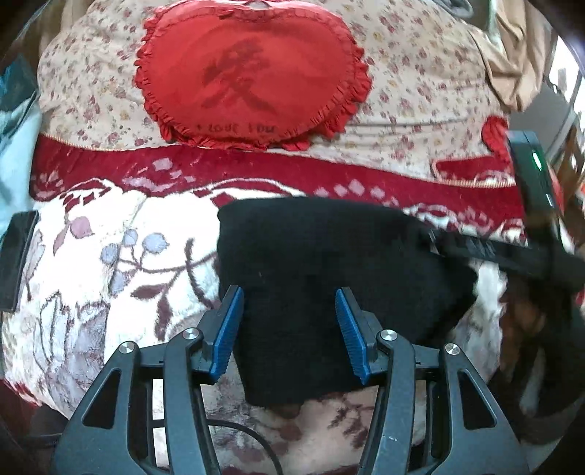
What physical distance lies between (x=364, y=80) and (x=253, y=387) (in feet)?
1.589

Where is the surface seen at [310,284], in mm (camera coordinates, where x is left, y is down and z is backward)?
(-14, 31, -153)

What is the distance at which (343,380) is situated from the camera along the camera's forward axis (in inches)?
4.85

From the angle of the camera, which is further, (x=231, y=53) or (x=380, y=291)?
(x=231, y=53)

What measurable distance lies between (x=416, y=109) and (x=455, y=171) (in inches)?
7.43

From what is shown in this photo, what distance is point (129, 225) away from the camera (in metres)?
0.190

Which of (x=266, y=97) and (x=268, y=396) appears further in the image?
(x=266, y=97)

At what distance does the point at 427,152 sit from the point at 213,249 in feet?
1.868

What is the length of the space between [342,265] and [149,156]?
30.9cm

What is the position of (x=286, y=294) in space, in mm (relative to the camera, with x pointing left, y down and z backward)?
(2, 37, -148)

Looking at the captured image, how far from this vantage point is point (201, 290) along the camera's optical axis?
173mm

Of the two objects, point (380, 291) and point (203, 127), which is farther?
point (203, 127)

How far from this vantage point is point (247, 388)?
0.118 m

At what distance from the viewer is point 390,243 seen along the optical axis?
0.176 m

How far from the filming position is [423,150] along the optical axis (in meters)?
0.479

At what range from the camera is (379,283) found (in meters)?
0.159

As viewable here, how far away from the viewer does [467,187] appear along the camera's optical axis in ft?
1.220

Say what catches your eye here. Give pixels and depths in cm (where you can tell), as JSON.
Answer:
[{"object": "black pants", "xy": [322, 263], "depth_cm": 16.1}, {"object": "white plush blanket", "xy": [110, 263], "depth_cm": 15.8}, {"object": "cream floral quilt", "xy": [413, 84], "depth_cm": 42.0}, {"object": "dark phone-like slab", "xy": [17, 256]}, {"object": "red heart-shaped cushion", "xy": [252, 73], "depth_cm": 27.4}]
